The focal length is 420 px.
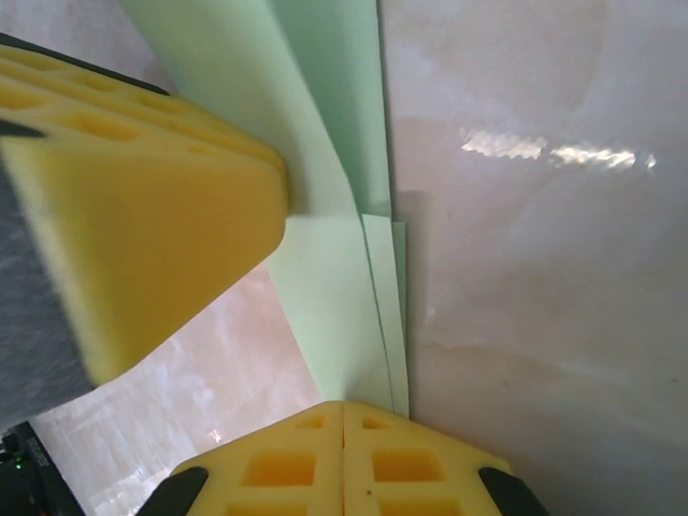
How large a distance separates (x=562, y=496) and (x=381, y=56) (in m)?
0.075

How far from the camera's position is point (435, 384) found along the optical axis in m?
0.075

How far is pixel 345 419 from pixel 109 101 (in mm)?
70

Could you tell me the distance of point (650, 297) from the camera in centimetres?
5.1

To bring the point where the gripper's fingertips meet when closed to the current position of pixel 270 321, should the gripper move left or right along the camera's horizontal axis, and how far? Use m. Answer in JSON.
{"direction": "left", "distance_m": 0.019}

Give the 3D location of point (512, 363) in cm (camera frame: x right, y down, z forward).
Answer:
(2.6, 1.6, 6.5)

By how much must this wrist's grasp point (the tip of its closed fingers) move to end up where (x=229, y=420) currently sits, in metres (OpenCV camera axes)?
(-0.035, 0.012, 0.034)

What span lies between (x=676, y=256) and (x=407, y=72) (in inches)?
1.78

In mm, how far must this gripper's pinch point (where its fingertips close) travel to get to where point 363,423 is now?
15

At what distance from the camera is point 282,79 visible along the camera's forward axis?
8.2 centimetres

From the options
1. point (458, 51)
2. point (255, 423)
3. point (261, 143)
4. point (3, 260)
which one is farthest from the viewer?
point (255, 423)

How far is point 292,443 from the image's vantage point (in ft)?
0.233

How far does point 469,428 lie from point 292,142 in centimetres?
6.2

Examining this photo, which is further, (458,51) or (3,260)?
(458,51)

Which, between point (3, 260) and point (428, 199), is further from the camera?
point (428, 199)

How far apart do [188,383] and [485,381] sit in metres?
0.107

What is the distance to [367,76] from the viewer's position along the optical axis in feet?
0.232

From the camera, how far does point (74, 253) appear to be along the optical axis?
0.143 ft

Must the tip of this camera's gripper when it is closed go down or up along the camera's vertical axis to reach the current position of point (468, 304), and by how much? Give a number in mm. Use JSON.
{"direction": "up", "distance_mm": 29}

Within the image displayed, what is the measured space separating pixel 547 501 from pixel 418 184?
0.054m

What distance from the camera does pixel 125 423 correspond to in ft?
0.642

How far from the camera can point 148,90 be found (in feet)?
0.285

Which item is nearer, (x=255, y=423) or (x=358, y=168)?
(x=358, y=168)

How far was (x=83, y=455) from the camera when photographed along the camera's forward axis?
0.264 m

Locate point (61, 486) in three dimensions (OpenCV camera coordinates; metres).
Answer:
(-0.218, 0.173, 0.323)

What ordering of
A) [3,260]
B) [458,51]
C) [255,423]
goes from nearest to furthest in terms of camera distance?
[3,260], [458,51], [255,423]

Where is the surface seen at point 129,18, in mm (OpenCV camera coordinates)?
(-62, -70, 120)
